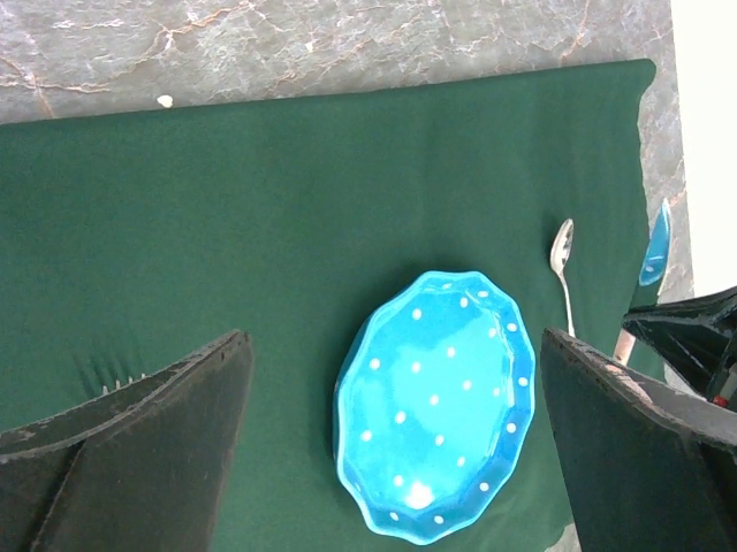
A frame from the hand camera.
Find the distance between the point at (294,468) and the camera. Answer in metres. 0.312 metres
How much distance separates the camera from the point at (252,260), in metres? 0.289 metres
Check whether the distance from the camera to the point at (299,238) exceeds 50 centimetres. no
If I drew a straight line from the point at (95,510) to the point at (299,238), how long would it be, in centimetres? 23.8 centimetres
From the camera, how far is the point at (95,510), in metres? 0.075 metres
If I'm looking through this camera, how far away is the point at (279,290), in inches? 11.8 inches
